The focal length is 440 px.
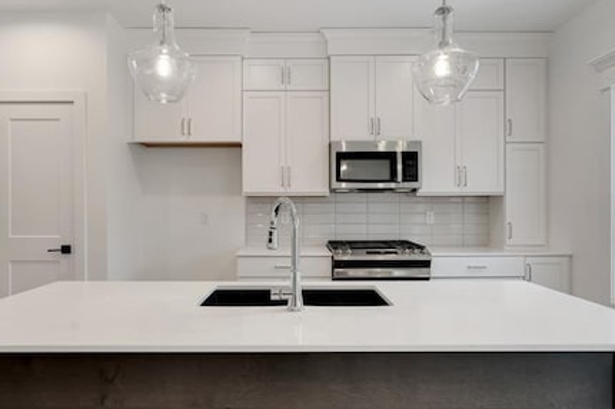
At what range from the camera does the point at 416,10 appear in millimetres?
3366

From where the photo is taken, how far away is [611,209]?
10.1 feet

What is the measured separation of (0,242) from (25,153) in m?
0.70

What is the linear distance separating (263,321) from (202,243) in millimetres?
2718

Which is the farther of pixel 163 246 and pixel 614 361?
pixel 163 246

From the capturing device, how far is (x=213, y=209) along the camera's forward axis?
13.4ft

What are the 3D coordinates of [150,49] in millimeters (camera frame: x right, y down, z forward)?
(-670, -661, 1882)

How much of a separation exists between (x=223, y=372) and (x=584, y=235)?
3067 mm

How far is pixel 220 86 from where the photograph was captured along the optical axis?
373cm

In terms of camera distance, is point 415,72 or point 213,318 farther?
point 415,72

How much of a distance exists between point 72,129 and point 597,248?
13.1 ft

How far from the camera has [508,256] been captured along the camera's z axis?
357 centimetres

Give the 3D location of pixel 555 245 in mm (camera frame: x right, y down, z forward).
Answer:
(2030, 336, 3674)

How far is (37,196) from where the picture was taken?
3.35 m

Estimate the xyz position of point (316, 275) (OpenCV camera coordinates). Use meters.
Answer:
(0.07, 0.56, 3.51)

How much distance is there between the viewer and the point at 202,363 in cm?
140

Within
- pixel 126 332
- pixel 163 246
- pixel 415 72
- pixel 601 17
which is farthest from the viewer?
pixel 163 246

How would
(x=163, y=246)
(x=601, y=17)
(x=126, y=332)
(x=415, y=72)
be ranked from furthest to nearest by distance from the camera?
(x=163, y=246) > (x=601, y=17) > (x=415, y=72) > (x=126, y=332)

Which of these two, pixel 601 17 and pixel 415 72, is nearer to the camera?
pixel 415 72

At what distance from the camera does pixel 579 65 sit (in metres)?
3.41

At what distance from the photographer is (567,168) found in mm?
3554

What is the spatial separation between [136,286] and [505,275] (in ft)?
9.31

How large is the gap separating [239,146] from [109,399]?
2.92m
